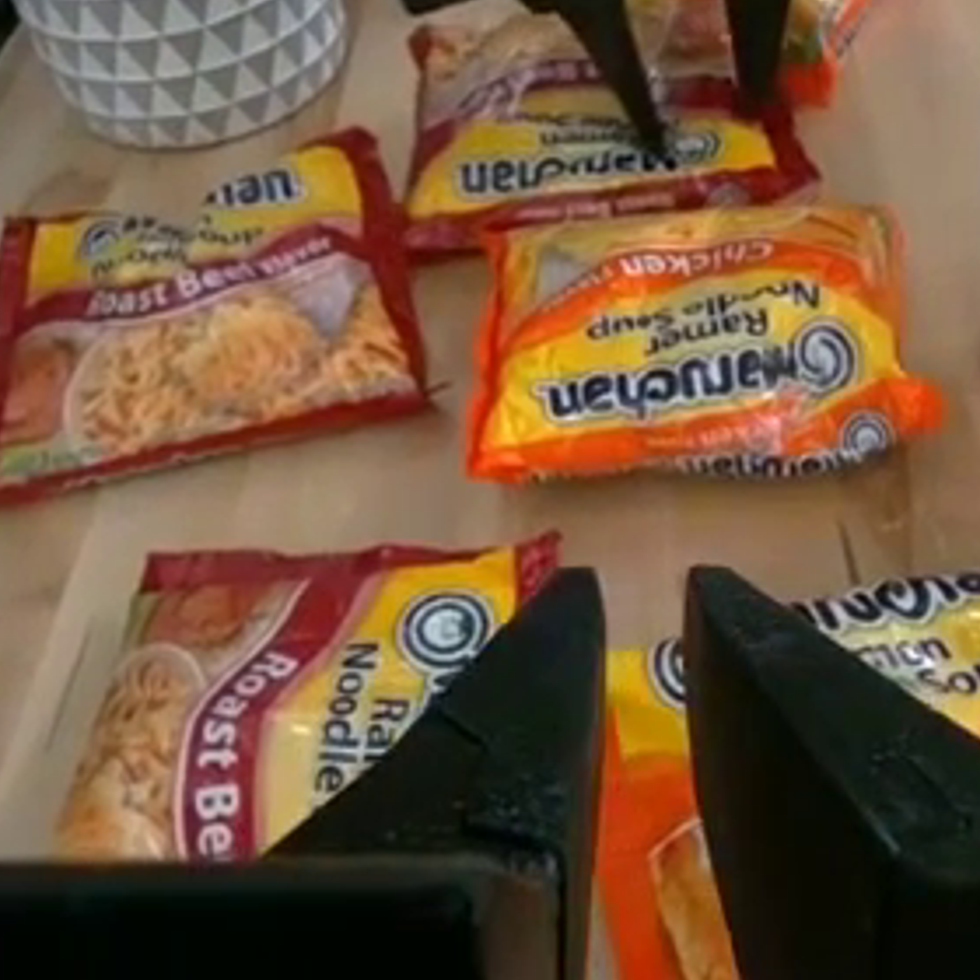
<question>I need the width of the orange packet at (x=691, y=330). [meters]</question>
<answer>Roughly 0.117 m</answer>
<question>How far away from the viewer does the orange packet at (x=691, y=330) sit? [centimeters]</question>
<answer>Roughly 31.2 cm</answer>
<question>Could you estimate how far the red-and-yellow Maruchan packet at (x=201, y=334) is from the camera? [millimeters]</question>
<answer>Roughly 346 mm</answer>
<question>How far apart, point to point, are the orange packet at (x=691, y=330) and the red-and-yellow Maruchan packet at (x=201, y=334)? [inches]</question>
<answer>Roughly 5.8 in</answer>
